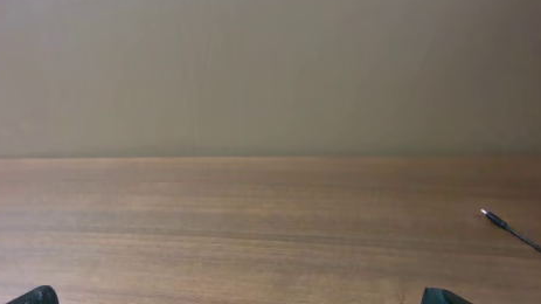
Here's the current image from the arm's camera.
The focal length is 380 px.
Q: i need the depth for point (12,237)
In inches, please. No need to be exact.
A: 18 inches
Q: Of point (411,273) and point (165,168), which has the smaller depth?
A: point (411,273)
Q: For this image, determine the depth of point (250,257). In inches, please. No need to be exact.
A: 16 inches
